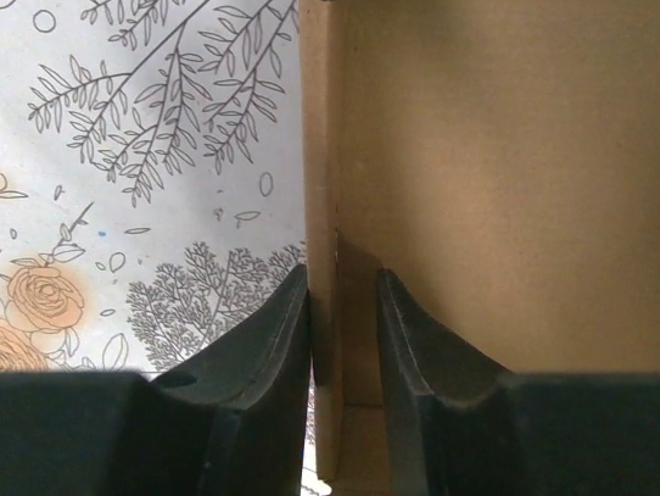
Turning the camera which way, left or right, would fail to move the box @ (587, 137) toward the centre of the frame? left
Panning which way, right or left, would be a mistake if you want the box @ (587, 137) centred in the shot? left
